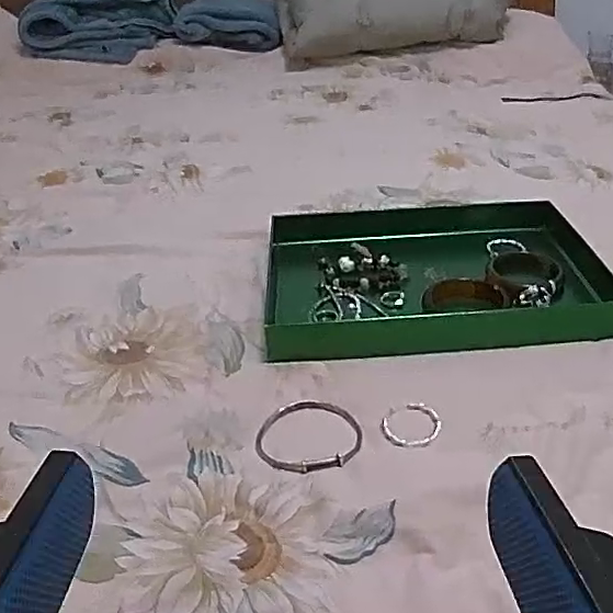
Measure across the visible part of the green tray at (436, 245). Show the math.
Real size ≈ 31.5 cm
Edges: (267, 289), (608, 270)
Size in pixels = √((608 - 267)² + (289 - 270)²) = 342 px
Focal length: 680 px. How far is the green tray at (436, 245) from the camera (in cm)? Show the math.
Distance from the camera = focal length × real size / size in pixels = 680 × 31.5 / 342 = 62.6 cm
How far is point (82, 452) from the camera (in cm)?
42.7
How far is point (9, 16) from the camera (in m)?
1.697
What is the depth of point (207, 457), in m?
0.423
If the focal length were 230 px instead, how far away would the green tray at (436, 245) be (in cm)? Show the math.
Distance from the camera = focal length × real size / size in pixels = 230 × 31.5 / 342 = 21.2 cm
